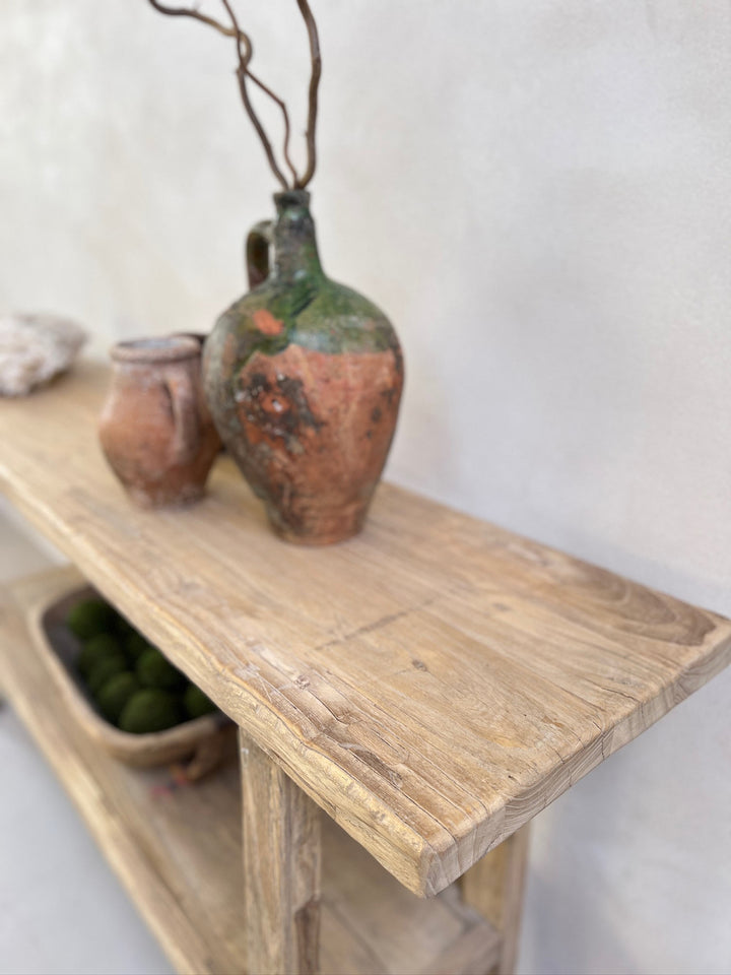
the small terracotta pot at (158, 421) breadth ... 0.122 m
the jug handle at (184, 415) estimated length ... 0.106 m
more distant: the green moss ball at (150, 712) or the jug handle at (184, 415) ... The green moss ball
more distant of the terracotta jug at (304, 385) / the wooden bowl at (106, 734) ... The wooden bowl
